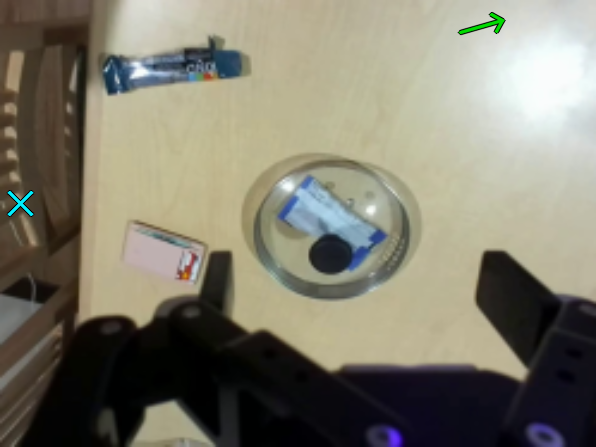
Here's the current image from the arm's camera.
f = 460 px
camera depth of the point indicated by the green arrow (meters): 0.51
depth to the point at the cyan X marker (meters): 0.90
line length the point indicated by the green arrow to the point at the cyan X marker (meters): 0.90
